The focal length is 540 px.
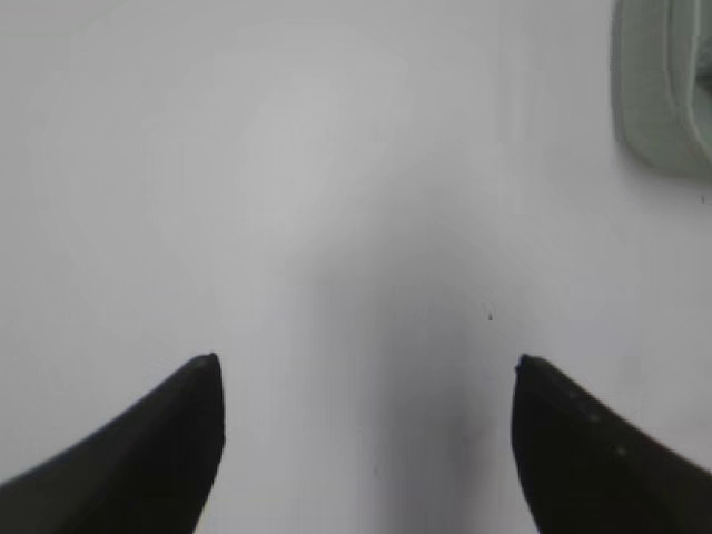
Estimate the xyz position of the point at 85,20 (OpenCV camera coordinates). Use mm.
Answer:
(-154, -130, 310)

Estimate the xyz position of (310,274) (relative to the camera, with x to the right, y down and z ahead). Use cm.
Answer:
(-2.8, 1.3, 31.5)

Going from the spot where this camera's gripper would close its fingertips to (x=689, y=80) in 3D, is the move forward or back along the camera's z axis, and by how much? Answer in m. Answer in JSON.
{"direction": "forward", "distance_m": 0.105}

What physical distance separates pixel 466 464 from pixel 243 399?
0.14 m

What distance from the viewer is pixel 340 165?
12.25 inches

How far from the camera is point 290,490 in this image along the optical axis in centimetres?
32.3

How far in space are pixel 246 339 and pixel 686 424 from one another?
25.9cm

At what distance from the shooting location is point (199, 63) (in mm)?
310

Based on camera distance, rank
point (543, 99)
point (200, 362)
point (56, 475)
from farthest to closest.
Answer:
point (543, 99) > point (200, 362) > point (56, 475)

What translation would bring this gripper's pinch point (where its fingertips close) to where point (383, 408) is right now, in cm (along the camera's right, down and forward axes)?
(1.2, 5.9, 19.9)

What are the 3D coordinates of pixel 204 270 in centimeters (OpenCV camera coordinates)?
(-9.0, 1.1, 31.6)

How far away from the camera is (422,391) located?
0.32 metres

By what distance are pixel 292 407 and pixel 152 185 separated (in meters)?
0.15

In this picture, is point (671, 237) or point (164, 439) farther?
point (671, 237)

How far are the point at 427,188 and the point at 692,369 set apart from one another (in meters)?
0.18

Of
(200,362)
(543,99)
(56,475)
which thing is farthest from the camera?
(543,99)

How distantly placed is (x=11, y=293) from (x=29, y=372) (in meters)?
0.05

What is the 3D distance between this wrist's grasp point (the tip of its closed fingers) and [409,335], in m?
0.20

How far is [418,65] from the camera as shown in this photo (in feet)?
1.01

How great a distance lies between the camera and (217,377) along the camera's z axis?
114 millimetres

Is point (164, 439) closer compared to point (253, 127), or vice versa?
point (164, 439)

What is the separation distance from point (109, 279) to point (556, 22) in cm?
29.1

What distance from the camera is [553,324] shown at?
12.37 inches

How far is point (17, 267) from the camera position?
31.8 cm

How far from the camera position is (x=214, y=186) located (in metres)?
0.31

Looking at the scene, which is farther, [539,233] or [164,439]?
[539,233]

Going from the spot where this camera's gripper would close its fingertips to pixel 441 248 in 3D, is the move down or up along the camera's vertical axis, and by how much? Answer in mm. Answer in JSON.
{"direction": "up", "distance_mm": 34}
